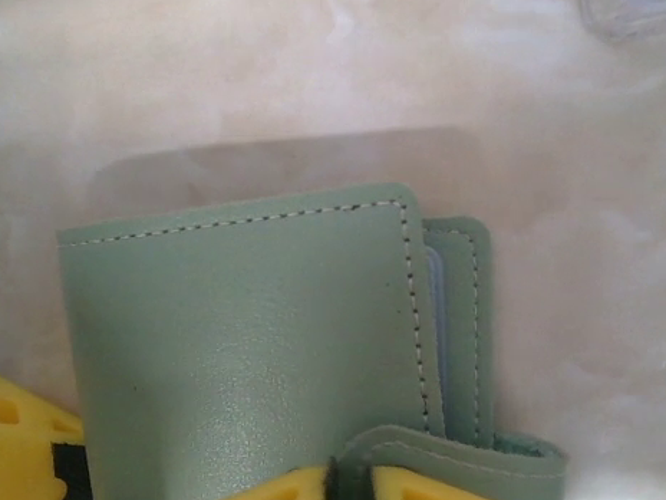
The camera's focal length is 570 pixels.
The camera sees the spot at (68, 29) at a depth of 12.1cm.
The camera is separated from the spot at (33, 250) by 12.8cm.
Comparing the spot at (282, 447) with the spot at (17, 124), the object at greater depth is the spot at (17, 124).
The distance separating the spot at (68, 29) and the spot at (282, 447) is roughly 9.6cm.
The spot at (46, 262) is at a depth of 12.7cm.
